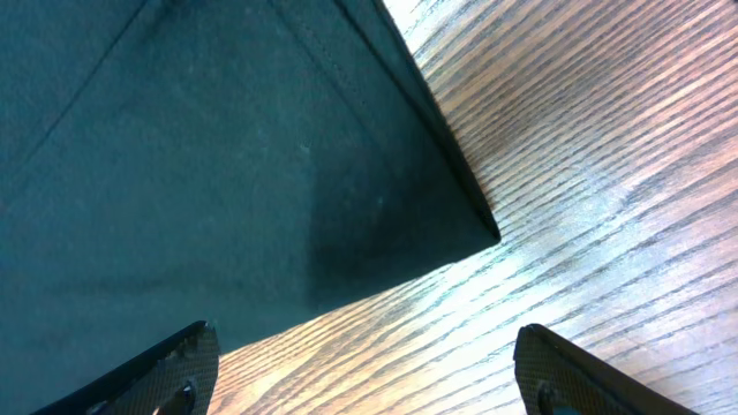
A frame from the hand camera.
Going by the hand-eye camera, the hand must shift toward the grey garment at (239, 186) up.
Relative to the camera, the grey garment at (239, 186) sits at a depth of 15.6 cm.
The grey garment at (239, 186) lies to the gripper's left.
